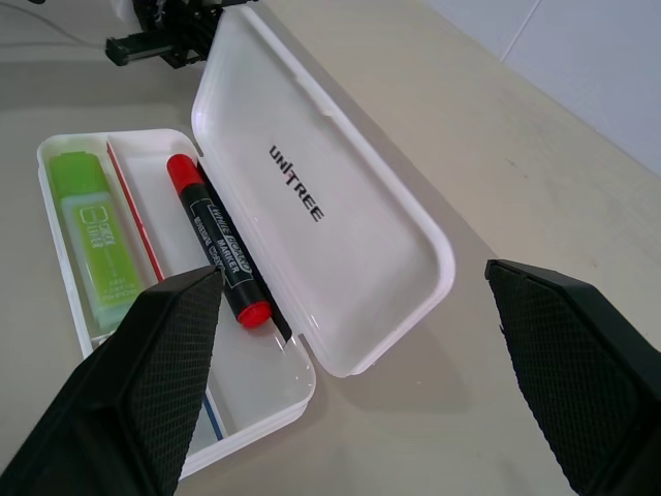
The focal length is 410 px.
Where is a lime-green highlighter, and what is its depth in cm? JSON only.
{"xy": [79, 183], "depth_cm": 21.1}
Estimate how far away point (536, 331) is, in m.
0.08
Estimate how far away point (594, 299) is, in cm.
7.3
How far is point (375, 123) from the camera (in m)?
0.38
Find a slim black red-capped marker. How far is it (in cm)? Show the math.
Position in the image: (249, 304)
Endpoints: (202, 247), (232, 232)
Size in the image = √((232 - 202)² + (247 - 232)²) = 34 px
True size ≈ 1.7 cm
Depth = focal length × true size / size in the image = 410 × 1.7 / 34 = 20.5 cm
